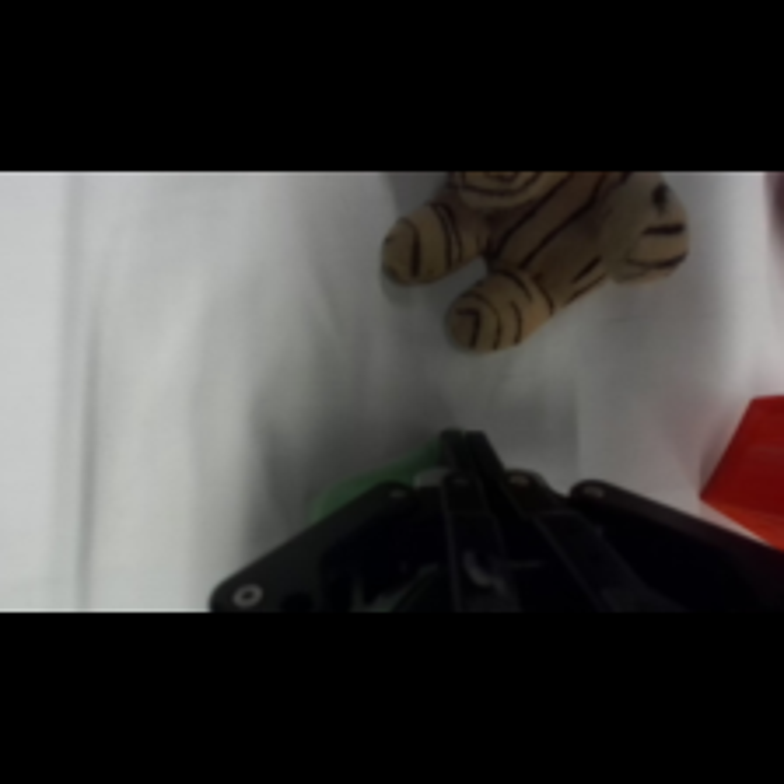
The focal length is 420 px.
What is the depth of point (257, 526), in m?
0.177
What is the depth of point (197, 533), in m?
0.175
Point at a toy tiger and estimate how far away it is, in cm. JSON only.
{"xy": [547, 239], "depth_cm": 15.3}
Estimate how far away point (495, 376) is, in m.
0.188
